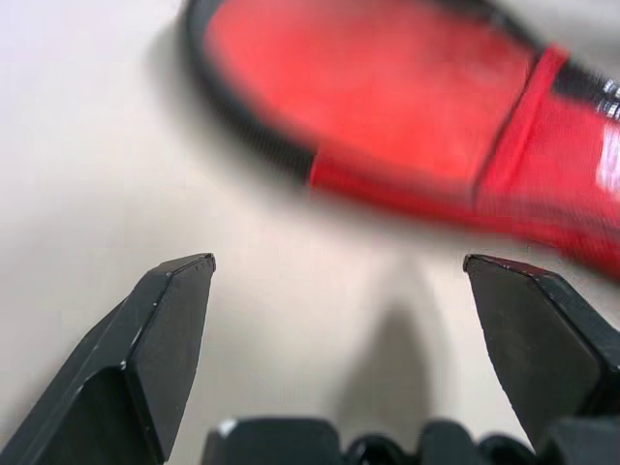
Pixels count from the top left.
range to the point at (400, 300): 5 in.
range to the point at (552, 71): 7 in.
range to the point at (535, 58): 8 in.
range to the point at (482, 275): 4 in.
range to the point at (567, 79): 7 in.
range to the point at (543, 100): 7 in.
